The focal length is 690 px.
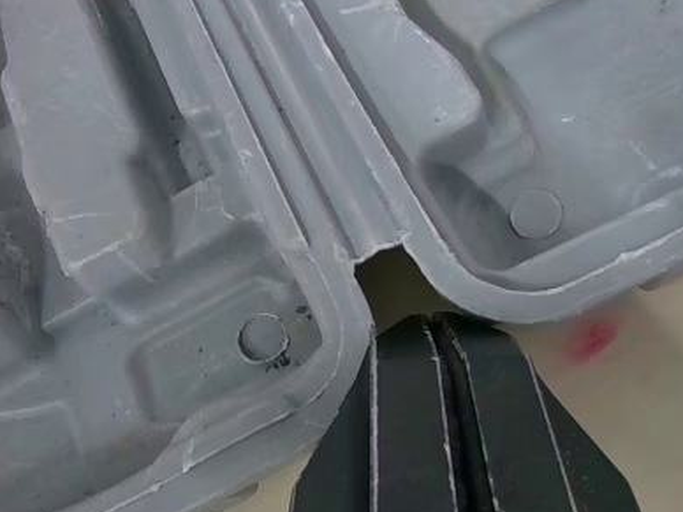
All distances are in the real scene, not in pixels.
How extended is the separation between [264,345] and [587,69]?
0.227 feet

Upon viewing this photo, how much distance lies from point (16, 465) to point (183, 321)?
0.120 feet

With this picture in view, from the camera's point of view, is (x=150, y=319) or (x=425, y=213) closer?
(x=425, y=213)

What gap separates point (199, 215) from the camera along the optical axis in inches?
4.38

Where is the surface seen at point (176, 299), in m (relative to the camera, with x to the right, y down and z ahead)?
(-0.027, 0.007, 0.114)

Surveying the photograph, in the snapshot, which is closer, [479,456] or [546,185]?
[479,456]

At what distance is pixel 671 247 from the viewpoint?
81mm

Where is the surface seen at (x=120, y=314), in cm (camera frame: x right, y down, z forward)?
(-3.7, 1.0, 11.6)

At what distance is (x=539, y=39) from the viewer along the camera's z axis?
0.381 ft

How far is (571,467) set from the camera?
0.06m

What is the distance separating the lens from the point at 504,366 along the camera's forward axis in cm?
7.9

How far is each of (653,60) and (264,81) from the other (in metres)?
0.06

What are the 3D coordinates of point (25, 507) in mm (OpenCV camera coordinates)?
(-51, 41, 110)

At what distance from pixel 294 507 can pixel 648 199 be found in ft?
0.24

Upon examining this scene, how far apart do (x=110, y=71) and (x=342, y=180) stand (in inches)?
1.89

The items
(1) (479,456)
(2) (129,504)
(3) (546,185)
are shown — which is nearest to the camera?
(1) (479,456)

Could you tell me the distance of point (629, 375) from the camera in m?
0.10

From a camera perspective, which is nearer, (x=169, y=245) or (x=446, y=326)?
(x=446, y=326)

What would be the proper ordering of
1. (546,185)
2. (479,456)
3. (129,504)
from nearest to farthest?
(479,456)
(129,504)
(546,185)

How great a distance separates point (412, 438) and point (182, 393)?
0.06m

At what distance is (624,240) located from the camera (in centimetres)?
8.3

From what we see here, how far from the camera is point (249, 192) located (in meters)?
0.11

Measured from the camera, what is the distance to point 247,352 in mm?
111
